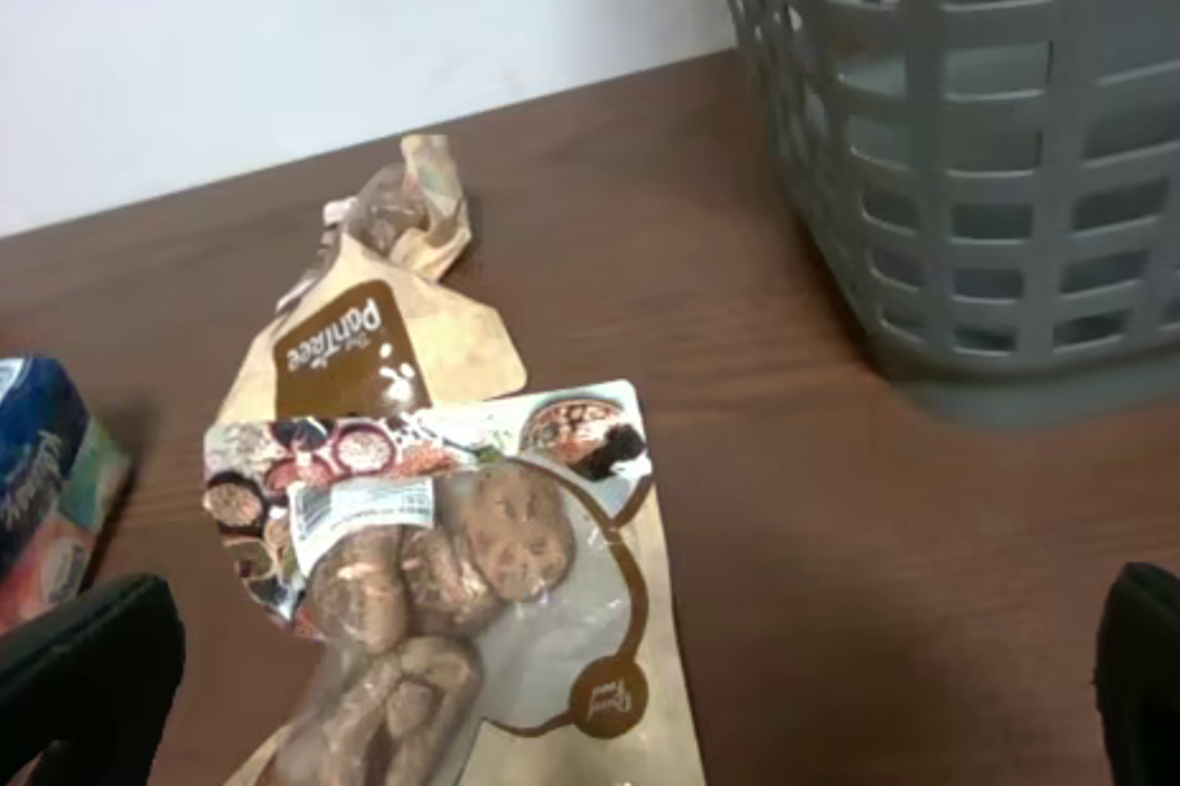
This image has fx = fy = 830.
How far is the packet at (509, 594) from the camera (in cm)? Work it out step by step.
Actual size: about 12.8 cm
Opposite edges: (269, 614), (667, 581)
Apparent size = sqrt((667 - 269)^2 + (614 - 581)^2) = 399 px
Depth = focal length * actual size / apparent size = 830 * 12.8 / 399 = 26.6 cm
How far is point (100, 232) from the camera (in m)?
0.63
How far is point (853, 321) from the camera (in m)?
0.35
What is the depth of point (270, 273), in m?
0.51
